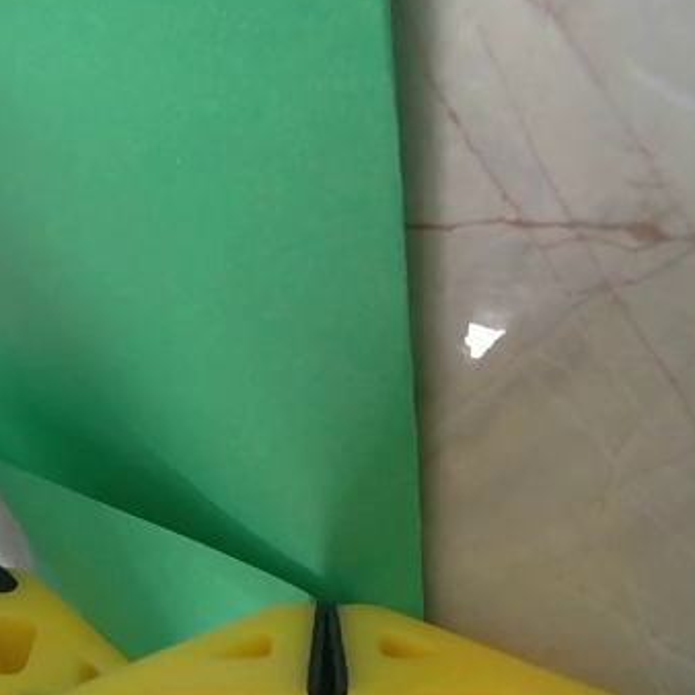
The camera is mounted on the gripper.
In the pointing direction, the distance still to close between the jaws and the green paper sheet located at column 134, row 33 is 1.7 centimetres.
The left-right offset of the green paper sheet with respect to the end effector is 1.9 centimetres left.
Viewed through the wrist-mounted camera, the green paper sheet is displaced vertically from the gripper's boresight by 6.4 centimetres up.
